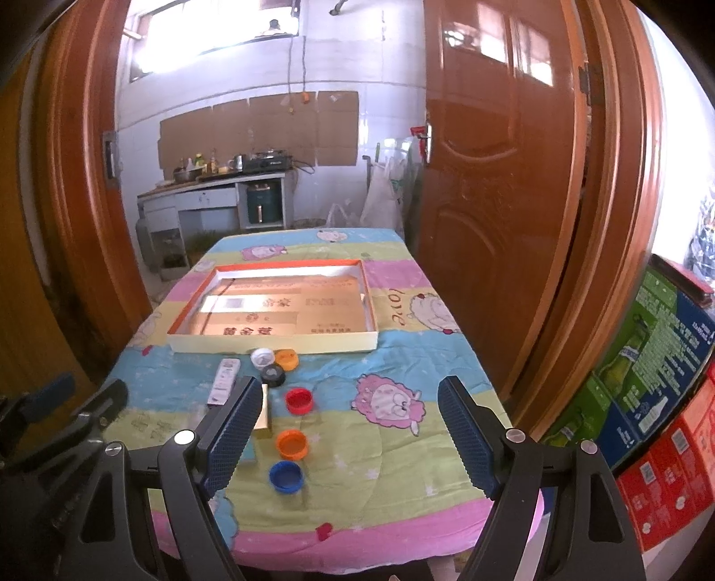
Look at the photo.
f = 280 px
Operator: From the camera's point of view, is the shallow white box tray located at 272,344 or the red cap located at 299,400 farther away?
Robot: I think the shallow white box tray.
Operator: Going by depth from the camera, is the pastel cartoon-sheep cloth located at 393,402 the nearer one relative to point 145,144?
Robot: yes
Operator: Nearer to camera: the blue cap located at 286,476, or the black cap located at 272,374?
Robot: It looks like the blue cap is nearer.
Operator: what depth is point 557,301 at
Robot: Depth: 49.5 centimetres.
Operator: What's the z-distance of point 308,506 from the camera?
Robot: It's 18.8 centimetres away.
Operator: How far into the scene is the white printed flat box located at 224,380, counting from the camera?
Robot: Somewhere near 29.6 centimetres.
Operator: Tell me which of point 241,178 and point 442,270 sits nearer to the lens.
Robot: Point 442,270 is nearer.
Operator: At what distance from the camera does point 478,450 appear?
Robot: 7.0 centimetres or so.
